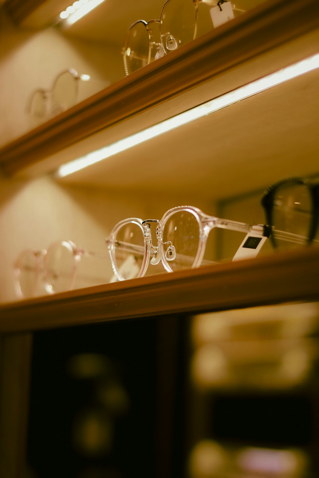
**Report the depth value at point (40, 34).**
32.7 inches

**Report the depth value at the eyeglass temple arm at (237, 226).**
22.9 inches

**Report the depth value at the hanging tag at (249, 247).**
22.9 inches

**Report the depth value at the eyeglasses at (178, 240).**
23.8 inches

